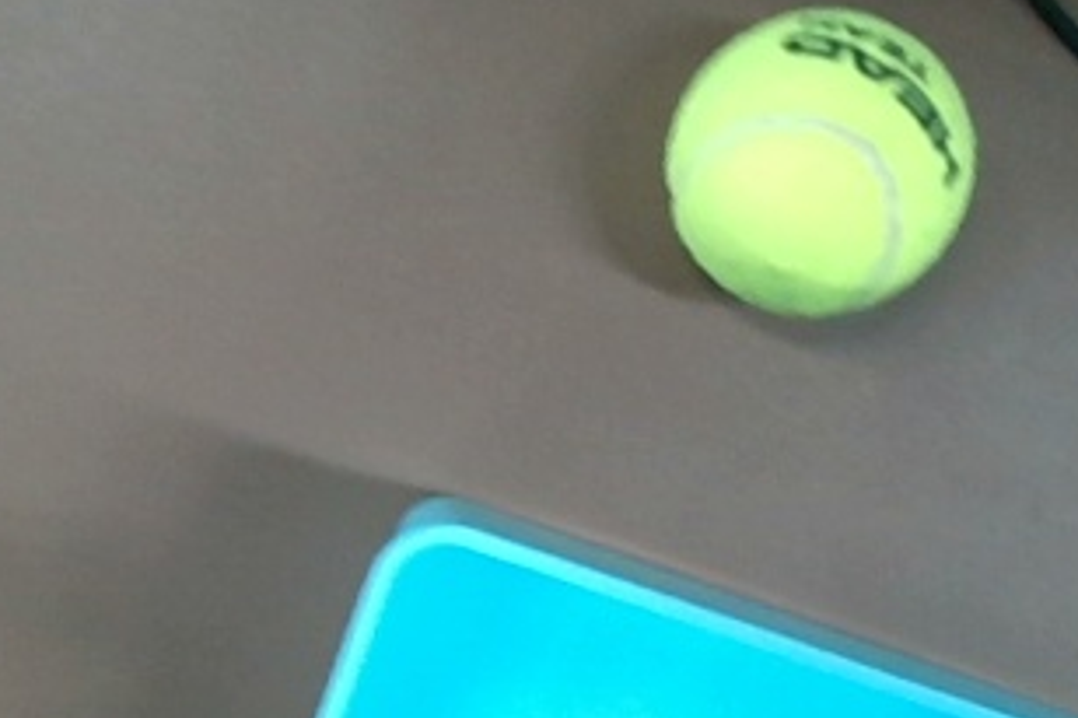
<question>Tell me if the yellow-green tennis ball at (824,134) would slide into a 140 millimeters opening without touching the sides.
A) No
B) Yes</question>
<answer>B</answer>
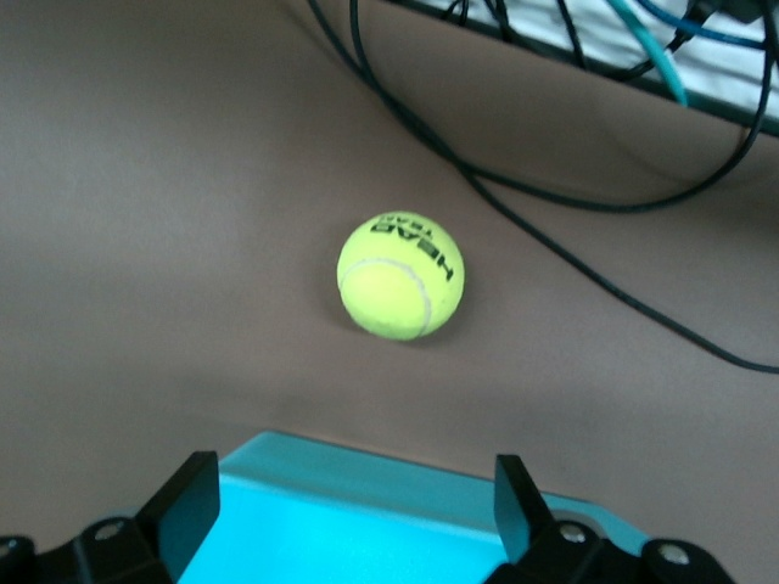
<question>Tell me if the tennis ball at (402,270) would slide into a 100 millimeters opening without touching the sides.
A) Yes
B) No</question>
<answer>A</answer>
